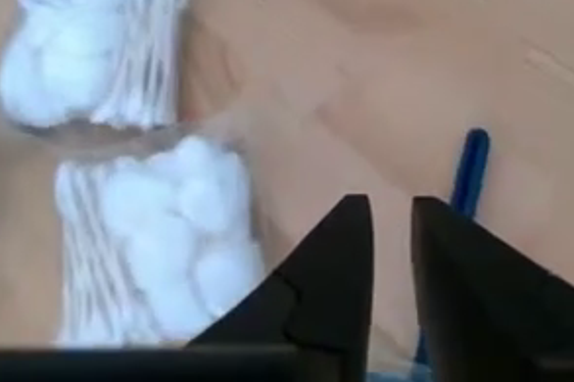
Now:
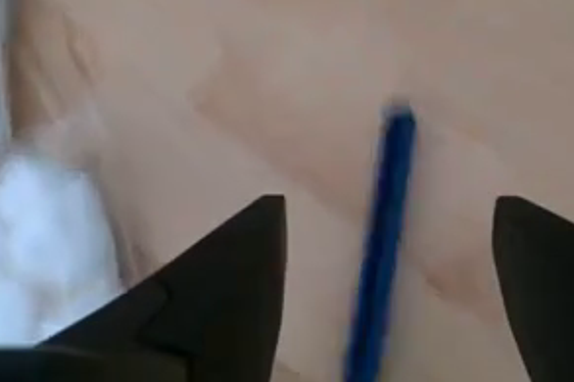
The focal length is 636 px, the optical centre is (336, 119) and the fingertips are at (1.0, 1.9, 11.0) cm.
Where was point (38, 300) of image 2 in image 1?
[198, 242]
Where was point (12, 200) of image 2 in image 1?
[184, 165]
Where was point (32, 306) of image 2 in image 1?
[193, 245]
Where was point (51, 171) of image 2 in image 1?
[215, 146]
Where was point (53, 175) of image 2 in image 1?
[216, 148]
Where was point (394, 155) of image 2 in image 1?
[473, 161]
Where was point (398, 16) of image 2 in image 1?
[477, 64]
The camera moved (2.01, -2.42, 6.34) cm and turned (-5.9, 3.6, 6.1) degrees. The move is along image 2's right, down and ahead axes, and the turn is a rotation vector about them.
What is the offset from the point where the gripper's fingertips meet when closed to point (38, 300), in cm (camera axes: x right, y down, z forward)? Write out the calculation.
Match in image 1: (198, 242)
Lens distortion: small
With the camera's turn undone = (198, 242) rotated by (5.9, -3.6, -6.1) degrees = (169, 193)
Parallax in x = 169 - 38 = 131 px
Pixels from centre = 169 - 336 = -167 px
Depth = (focal length * move right - pixels from centre * move ahead) / parallax = (636 * 2.01 - (-167) * 6.34) / 131 = (1278.36 - (-1058.78)) / 131 = 2337.14 / 131 = 17.8 cm
Right of the camera: about -8.5 cm
Down from the camera: about 5.2 cm
From the fingertips = (right, down, depth) - fingertips = (-8.5, 5.2, 17.8) - (1.0, 1.9, 11.0) = (-9.5, 3.3, 6.8) cm
Between the fingers? no
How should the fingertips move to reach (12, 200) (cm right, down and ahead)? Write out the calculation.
Match in image 1: (184, 165)
Lens distortion: small
With the camera's turn undone = (184, 165) rotated by (5.9, -3.6, -6.1) degrees = (144, 118)
Parallax in x = 144 - 12 = 132 px
Pixels from centre = 144 - 336 = -192 px
Depth = (focal length * move right - pixels from centre * move ahead) / parallax = (636 * 2.01 - (-192) * 6.34) / 132 = (1278.36 - (-1217.28)) / 132 = 2495.64 / 132 = 18.9 cm
Right of the camera = (x - centre x) * depth / focal length = (12 - 336) * 18.9 / 636 = -9.6 cm
Down from the camera = (y - centre y) * depth / focal length = (200 - 119) * 18.9 / 636 = 2.4 cm
From the fingertips = (right, down, depth) - fingertips = (-9.6, 2.4, 18.9) - (1.0, 1.9, 11.0) = (-10.6, 0.5, 7.9) cm
Between the fingers? no
